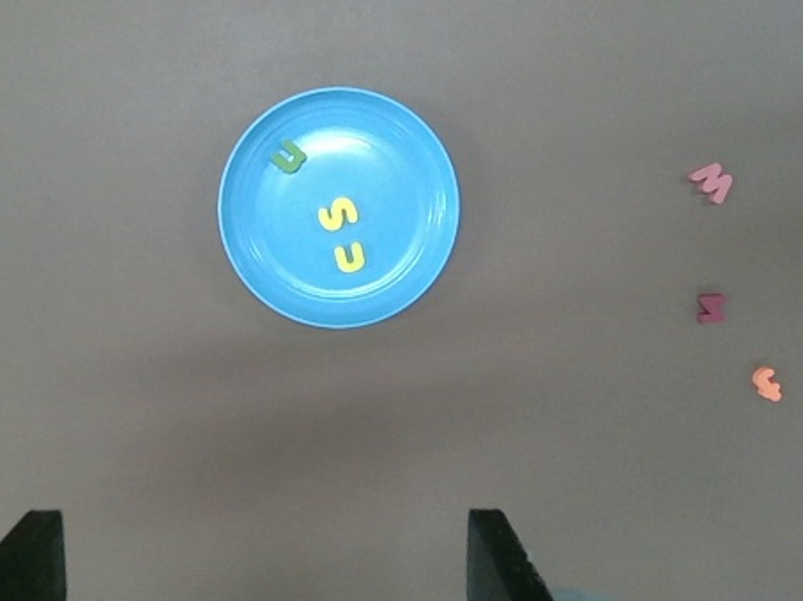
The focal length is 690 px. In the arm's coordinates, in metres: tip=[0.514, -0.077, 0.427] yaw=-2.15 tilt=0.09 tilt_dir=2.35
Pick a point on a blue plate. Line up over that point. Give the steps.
Blue plate: pixel (338, 191)
Going straight down, the gripper lands at: (308, 253)
Offset right in the image ≈ 0.026 m
Offset up in the image ≈ 0.050 m
Image right, in the arm's axes = (cos(yaw), sin(yaw)) = (cos(-2.15), sin(-2.15)) = (-0.547, -0.837)
Image up, in the arm's axes = (-sin(yaw), cos(yaw)) = (0.837, -0.547)
Move = offset right × image right + offset up × image up = 0.026 × (-0.547, -0.837) + 0.050 × (0.837, -0.547) = (0.028, -0.049) m
Target = tip + move = (0.514, -0.077) + (0.028, -0.049) = (0.542, -0.126) m
Length of the move = √(0.028² + (-0.049)²) = 0.056 m
Lined up before moving (within 0.02 m)? 0.056 ≥ 0.02, so no
